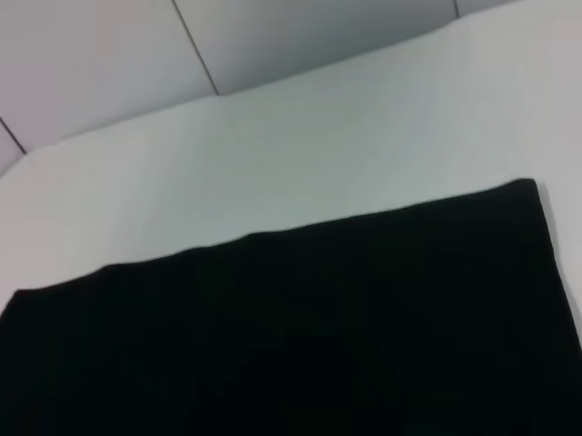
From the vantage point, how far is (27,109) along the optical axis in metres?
0.968

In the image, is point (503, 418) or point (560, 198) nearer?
point (503, 418)

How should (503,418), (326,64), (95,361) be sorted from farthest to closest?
(326,64), (95,361), (503,418)

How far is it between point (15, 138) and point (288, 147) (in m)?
0.619

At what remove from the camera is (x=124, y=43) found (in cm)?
85.9

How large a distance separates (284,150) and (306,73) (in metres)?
0.230

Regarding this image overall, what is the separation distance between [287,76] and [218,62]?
0.109m

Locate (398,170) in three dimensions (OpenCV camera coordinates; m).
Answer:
(0.098, -0.048, 0.530)

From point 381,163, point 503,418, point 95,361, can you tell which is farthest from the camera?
point 381,163

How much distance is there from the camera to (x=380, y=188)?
515 mm

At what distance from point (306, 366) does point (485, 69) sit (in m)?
0.428

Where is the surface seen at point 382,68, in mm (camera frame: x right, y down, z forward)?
(115, -203, 741)

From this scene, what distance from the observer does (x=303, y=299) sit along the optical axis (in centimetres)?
42.6

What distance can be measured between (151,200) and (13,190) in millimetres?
360

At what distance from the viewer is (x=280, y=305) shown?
43.0 centimetres

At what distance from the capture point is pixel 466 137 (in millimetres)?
531

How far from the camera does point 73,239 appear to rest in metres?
0.675

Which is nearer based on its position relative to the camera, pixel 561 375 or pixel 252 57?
pixel 561 375

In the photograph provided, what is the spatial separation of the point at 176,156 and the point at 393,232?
0.408 m

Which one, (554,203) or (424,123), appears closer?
(554,203)

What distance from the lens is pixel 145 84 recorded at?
904mm

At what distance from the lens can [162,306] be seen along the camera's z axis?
48.9cm

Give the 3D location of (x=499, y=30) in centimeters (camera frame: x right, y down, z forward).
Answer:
(25.5, -23.8, 69.9)
